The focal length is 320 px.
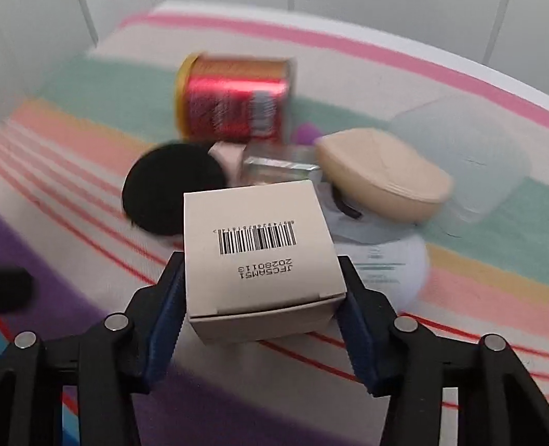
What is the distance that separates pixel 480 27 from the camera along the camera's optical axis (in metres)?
0.456

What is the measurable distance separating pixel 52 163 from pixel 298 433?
0.822 feet

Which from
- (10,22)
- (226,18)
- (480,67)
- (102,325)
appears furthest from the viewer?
(10,22)

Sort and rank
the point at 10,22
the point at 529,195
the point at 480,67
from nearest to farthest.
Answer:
the point at 529,195
the point at 480,67
the point at 10,22

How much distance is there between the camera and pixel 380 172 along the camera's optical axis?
0.148 m

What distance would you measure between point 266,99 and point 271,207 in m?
0.070

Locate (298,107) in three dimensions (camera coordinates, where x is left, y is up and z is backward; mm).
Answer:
(-19, 87, -229)

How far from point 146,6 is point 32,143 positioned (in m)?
0.847

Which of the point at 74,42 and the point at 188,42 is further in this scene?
the point at 74,42

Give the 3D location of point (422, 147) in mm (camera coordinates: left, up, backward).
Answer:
(-105, 50, -205)

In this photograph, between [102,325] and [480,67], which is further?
[480,67]

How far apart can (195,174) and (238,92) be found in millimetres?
50

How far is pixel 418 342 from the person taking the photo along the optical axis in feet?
0.239

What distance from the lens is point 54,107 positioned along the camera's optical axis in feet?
0.815

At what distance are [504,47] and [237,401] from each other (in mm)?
731

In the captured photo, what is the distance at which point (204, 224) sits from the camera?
0.371ft

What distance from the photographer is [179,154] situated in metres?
0.155

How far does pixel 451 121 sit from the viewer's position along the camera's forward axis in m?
0.219

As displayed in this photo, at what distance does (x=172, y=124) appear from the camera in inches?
8.80

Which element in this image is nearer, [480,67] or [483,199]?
[483,199]

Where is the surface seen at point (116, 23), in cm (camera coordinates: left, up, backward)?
(57.5, 71.0, -89.2)

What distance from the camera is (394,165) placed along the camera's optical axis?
0.491 ft

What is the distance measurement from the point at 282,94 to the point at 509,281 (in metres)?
0.173
